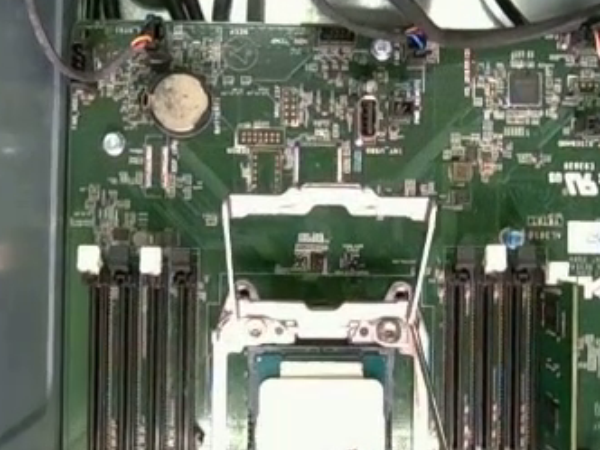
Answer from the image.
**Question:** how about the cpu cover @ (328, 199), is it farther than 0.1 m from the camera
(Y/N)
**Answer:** Y.

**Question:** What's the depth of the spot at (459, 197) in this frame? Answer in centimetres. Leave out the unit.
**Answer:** 25.4

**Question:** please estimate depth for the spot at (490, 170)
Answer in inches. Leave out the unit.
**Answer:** 10.0

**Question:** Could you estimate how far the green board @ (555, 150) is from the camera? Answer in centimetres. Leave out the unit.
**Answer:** 25.4

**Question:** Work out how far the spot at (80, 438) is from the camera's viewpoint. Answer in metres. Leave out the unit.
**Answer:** 0.254

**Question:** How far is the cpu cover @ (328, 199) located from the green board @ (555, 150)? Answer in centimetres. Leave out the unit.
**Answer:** 8.4

